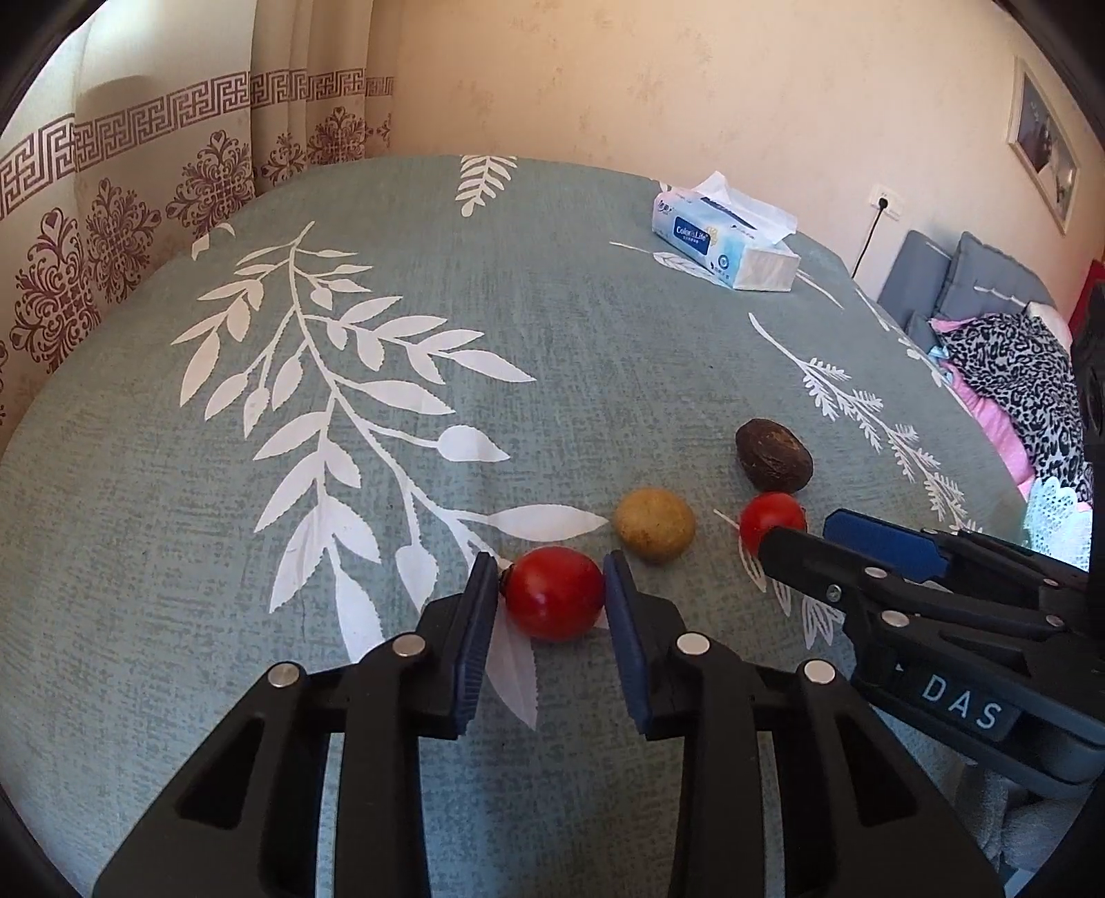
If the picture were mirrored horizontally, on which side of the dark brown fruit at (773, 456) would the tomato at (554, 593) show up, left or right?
Right
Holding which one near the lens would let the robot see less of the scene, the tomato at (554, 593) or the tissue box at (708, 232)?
The tissue box
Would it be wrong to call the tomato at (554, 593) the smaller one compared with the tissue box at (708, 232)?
No
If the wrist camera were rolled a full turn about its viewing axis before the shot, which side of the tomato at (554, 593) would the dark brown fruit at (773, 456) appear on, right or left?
Right
